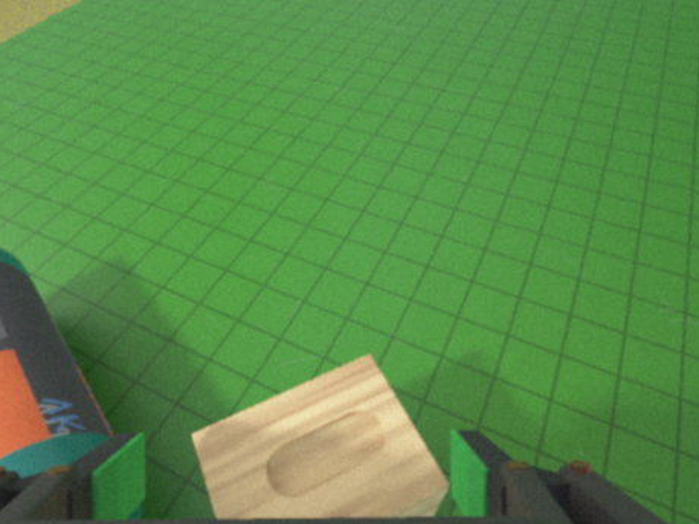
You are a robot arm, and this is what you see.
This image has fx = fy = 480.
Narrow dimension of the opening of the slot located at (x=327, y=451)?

about 2 cm

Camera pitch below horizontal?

about 50°

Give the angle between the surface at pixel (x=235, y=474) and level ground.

about 0°

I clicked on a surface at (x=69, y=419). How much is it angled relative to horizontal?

about 53°

